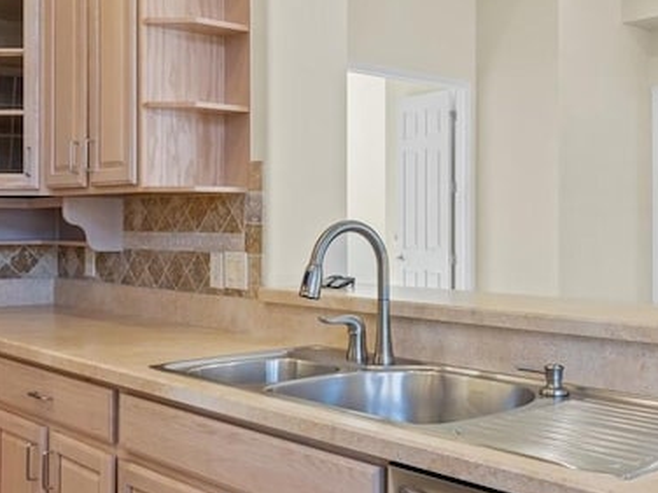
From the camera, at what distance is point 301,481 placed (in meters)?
1.60

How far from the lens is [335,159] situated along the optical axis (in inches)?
114

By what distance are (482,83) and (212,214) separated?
334 cm

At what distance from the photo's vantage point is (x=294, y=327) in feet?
8.45

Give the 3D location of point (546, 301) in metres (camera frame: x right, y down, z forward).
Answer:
(0.57, 0.14, 2.19)

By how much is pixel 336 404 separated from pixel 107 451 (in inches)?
23.3

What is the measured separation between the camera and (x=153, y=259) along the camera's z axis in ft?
10.6

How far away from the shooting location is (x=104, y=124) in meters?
2.89

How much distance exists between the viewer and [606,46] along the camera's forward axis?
5690mm

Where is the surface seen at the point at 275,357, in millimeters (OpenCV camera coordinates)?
(-143, 300, 2322)

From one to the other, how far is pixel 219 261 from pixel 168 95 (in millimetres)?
571

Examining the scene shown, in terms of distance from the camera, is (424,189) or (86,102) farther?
(424,189)

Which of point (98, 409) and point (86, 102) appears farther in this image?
point (86, 102)

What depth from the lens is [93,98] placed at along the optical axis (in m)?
2.95

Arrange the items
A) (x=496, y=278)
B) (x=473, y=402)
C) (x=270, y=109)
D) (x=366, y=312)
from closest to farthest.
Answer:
(x=473, y=402) < (x=366, y=312) < (x=270, y=109) < (x=496, y=278)

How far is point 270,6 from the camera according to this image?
108 inches

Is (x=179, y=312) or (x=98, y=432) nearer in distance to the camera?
(x=98, y=432)

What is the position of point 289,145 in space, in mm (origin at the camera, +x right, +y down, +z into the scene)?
(-126, -326, 2779)

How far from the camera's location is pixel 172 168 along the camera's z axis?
279cm

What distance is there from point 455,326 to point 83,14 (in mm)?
1786

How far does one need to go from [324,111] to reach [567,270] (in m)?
3.04

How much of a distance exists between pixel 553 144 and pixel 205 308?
3144mm

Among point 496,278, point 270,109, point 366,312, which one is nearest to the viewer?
point 366,312
